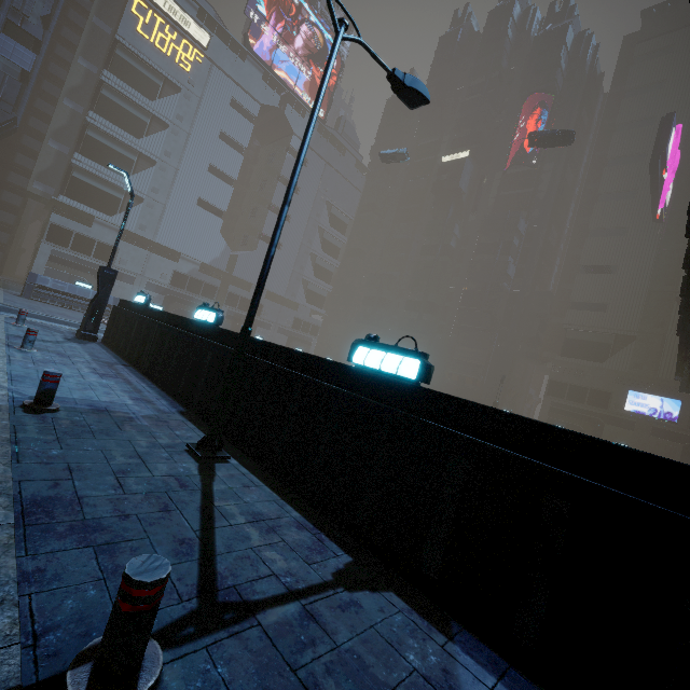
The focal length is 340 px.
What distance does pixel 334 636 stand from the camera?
8.55 ft

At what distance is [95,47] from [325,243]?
151ft

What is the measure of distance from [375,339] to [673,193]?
6707 cm

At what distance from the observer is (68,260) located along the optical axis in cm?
4675

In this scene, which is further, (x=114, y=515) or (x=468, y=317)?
(x=468, y=317)

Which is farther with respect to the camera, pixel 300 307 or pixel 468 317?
pixel 300 307

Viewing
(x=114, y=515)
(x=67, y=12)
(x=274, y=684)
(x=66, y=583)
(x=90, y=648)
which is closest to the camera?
(x=90, y=648)

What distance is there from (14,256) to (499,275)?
100571 mm

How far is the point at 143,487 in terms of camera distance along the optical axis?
3.93m

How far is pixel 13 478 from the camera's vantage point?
3.39 metres

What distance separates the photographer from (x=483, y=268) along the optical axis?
201 ft

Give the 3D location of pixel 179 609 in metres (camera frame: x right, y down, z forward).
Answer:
(-1.17, 1.87, 2.44)

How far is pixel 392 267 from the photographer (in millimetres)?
79250

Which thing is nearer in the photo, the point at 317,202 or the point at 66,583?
the point at 66,583

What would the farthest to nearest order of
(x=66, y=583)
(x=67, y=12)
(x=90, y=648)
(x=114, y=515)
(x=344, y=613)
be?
(x=67, y=12), (x=114, y=515), (x=344, y=613), (x=66, y=583), (x=90, y=648)

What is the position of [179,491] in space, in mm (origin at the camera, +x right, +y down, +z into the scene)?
(-1962, 1732, 4090)

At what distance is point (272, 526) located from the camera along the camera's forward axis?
391cm

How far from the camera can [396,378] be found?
175 inches

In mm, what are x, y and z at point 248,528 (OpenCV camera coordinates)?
(-1041, 1983, 3723)

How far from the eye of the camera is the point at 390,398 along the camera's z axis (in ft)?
14.6

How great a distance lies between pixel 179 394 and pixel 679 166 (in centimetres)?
7091

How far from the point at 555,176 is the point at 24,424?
7616 centimetres

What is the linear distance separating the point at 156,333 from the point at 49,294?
24011 millimetres
